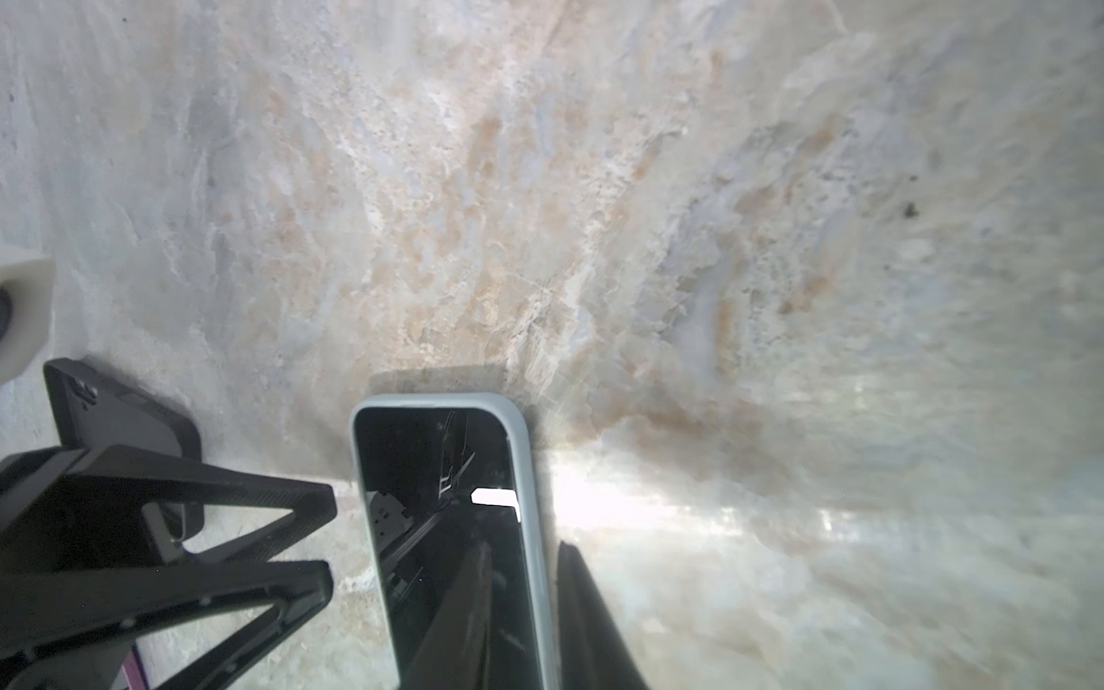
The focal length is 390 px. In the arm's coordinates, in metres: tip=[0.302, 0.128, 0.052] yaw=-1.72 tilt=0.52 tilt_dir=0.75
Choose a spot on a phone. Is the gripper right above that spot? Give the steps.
Phone: at (443, 458)
Spot straight below the gripper: (568, 486)
Error right in the image ≈ -0.043 m
Error up in the image ≈ 0.007 m
Image right, in the arm's axes = (cos(yaw), sin(yaw)) = (cos(-1.72), sin(-1.72)) = (-0.149, -0.989)
Image up, in the arm's axes = (-sin(yaw), cos(yaw)) = (0.989, -0.149)
Move = error right · image right + error up · image up = -0.043 · (-0.149, -0.989) + 0.007 · (0.989, -0.149) = (0.013, 0.041) m
Target = tip + move = (0.302, 0.128) + (0.013, 0.041) = (0.315, 0.169) m
Length of the move = √(0.013² + 0.041²) = 0.043 m
Lined up (within 0.02 m)? 0.043 ≥ 0.02, so no
